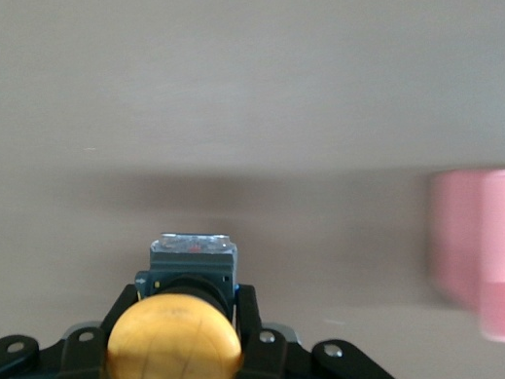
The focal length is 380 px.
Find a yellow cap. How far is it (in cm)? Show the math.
Pixel: (172, 345)
Edges: (108, 348), (240, 348)
Apparent size = 240 - 108 = 132 px
True size ~ 3.8 cm
Distance from the camera = focal length * true size / apparent size = 380 * 3.8 / 132 = 10.9 cm
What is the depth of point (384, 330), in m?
0.306
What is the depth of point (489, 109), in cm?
29.2
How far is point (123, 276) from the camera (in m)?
0.299
